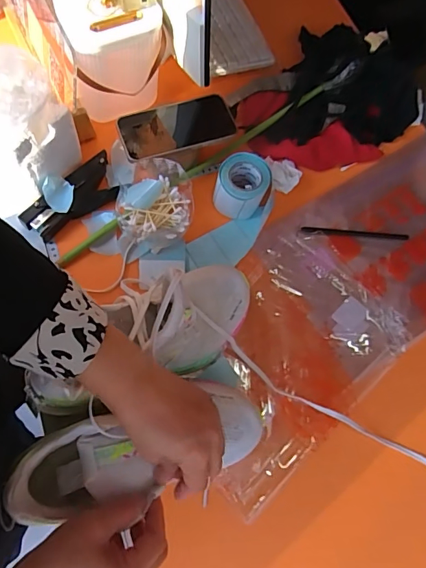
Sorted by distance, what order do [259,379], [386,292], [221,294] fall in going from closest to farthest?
[221,294] < [259,379] < [386,292]

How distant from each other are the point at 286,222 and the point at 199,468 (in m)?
0.357

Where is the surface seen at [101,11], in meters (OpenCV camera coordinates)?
(-0.139, -0.340, 0.504)

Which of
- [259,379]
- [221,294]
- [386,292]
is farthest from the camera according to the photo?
[386,292]

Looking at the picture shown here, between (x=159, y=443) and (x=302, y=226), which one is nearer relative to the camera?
(x=159, y=443)

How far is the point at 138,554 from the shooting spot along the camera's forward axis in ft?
1.200

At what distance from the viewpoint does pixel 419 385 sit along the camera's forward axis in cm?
58.3

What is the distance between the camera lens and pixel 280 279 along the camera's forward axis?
23.20 inches

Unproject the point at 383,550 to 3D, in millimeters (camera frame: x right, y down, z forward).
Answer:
(178, 285, 525)

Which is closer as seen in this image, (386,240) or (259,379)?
(259,379)

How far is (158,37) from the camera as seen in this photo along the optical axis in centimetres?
52.2

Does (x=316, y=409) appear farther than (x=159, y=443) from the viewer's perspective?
Yes

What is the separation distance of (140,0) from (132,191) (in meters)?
0.230

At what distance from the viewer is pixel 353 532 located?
1.726 feet

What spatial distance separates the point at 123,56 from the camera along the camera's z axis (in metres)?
0.509

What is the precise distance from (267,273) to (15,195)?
0.349 metres

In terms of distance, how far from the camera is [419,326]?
0.598 meters

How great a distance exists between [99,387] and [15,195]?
0.330m

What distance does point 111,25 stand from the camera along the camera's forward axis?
492mm

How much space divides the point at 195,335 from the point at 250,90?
39.2 centimetres

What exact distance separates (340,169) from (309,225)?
4.32 inches

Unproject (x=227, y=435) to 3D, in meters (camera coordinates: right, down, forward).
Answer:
(0.010, 0.150, 0.460)

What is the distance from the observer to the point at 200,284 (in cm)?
50.0
